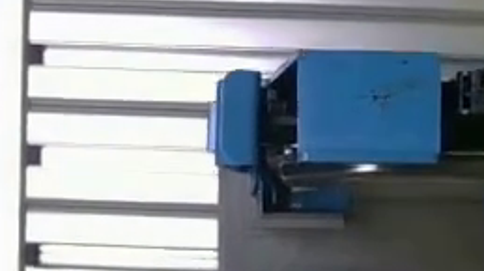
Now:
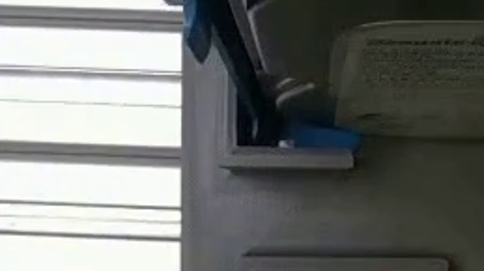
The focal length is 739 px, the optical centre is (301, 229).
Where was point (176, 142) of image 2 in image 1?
[215, 200]
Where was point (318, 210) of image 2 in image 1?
[320, 251]
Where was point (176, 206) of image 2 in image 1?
[215, 247]
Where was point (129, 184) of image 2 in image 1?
[179, 231]
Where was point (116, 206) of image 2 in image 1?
[169, 248]
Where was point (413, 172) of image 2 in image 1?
[390, 223]
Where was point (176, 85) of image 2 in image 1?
[214, 158]
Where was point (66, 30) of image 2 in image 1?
[132, 117]
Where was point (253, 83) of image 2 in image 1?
[277, 181]
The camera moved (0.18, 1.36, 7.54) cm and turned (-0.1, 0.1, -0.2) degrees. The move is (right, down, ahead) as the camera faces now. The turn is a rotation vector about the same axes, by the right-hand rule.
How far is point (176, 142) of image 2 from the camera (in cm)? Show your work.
Same point in image 1: (215, 200)
Lens distortion: small
Corrected for the turn = (215, 200) rotated by (0.1, -0.1, 0.2) degrees = (214, 198)
Disparity in y = 198 − 142 = 56 px
Pixels from centre = 198 − 229 = -31 px
Depth = (focal length × move down − pixels from centre × move ahead) / disparity = (739 × 1.36 − (-31) × 7.54) / 56 = (1005.04 − (-233.74)) / 56 = 1238.78 / 56 = 22.1 cm
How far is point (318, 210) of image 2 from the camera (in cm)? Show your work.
Same point in image 1: (320, 251)
Lens distortion: small
Corrected for the turn = (320, 251) rotated by (0.1, -0.1, 0.2) degrees = (319, 250)
Disparity in y = 250 − 210 = 40 px
Pixels from centre = 250 − 229 = 21 px
Depth = (focal length × move down − pixels from centre × move ahead) / disparity = (739 × 1.36 − 21 × 7.54) / 40 = (1005.04 − 158.34) / 40 = 846.7 / 40 = 21.2 cm
